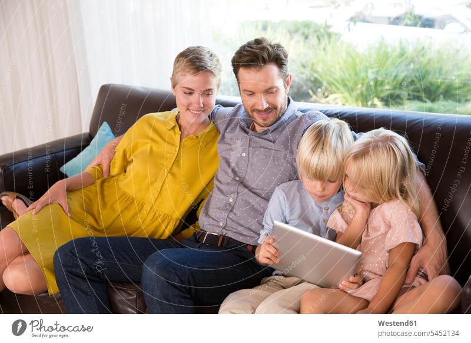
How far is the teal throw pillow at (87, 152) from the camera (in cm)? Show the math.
Edge pixels: (110, 128), (66, 175)
True size ≈ 28.2 cm
Size in the image = √((110 - 66)² + (175 - 128)²) = 64 px
Focal length ≈ 520 px
Depth = focal length × true size / size in the image = 520 × 28.2 / 64 = 229.1 cm
